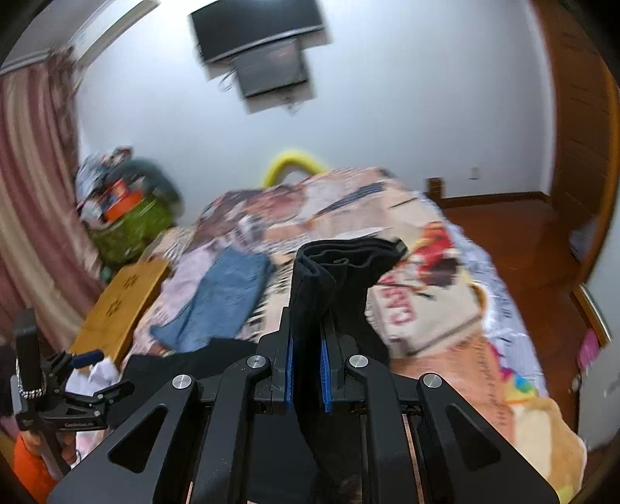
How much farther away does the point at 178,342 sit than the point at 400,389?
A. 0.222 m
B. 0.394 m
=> B
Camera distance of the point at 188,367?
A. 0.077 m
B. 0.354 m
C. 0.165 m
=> B
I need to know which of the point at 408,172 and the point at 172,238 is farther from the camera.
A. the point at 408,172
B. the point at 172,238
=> A
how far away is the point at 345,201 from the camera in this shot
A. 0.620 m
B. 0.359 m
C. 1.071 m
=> A
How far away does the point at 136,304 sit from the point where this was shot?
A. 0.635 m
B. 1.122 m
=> A
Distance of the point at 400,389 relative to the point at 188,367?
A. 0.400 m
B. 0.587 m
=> A
